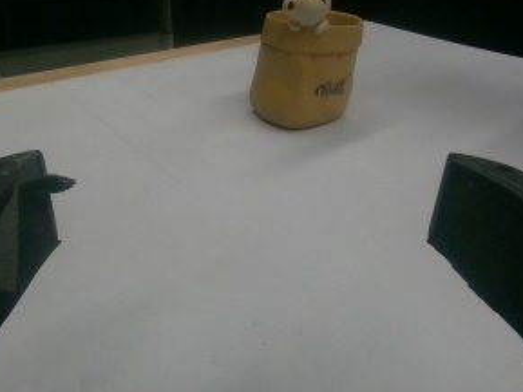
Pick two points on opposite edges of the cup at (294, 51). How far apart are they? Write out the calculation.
Physical size ≈ 10.0 cm
Opposite edges: (260, 44), (354, 64)
Size in pixels = √((354 - 260)² + (64 - 44)²) = 96 px
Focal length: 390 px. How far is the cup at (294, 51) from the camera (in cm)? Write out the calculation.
Distance = focal length · physical size / size in pixels = 390 · 10.0 / 96 = 40.6 cm
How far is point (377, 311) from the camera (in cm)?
23.6
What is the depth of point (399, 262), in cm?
26.9
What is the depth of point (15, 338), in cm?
18.8
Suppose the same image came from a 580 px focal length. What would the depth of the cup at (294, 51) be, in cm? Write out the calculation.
Distance = focal length · physical size / size in pixels = 580 · 10.0 / 96 = 60.4 cm
